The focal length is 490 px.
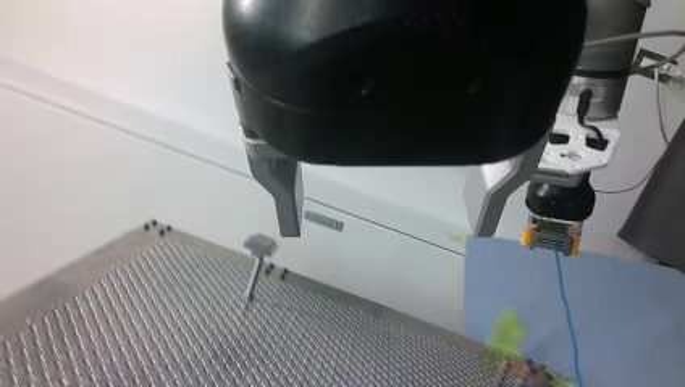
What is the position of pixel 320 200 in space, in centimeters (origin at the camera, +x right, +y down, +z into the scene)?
(-7.9, -2.3, 140.6)

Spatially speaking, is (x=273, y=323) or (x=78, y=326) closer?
(x=78, y=326)

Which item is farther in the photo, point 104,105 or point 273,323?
point 104,105

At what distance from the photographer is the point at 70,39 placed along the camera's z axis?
5.234ft

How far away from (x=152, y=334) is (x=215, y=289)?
6.64 inches

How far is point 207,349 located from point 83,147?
1046 mm

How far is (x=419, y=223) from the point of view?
1514 millimetres

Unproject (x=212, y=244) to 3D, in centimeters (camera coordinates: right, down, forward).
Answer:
(-26.5, 6.9, 95.8)

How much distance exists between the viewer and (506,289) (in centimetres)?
125.8

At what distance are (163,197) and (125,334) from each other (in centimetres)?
88.9

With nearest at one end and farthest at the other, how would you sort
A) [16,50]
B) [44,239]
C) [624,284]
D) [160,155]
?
[624,284]
[160,155]
[44,239]
[16,50]

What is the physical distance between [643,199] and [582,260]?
0.32m

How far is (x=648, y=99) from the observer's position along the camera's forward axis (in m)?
1.42

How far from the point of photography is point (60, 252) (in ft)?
5.03

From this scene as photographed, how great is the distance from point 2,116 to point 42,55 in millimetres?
303

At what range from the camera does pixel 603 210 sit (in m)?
1.51

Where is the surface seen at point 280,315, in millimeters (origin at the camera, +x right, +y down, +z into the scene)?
(-109, 172, 792)

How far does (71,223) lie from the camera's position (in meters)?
1.50

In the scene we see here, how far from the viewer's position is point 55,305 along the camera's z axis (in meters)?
0.63

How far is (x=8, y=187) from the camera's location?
149.4 centimetres

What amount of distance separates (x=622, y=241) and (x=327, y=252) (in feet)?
2.99

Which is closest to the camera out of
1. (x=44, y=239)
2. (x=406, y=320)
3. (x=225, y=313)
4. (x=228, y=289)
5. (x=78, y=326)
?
(x=78, y=326)

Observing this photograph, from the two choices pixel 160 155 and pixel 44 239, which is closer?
pixel 160 155
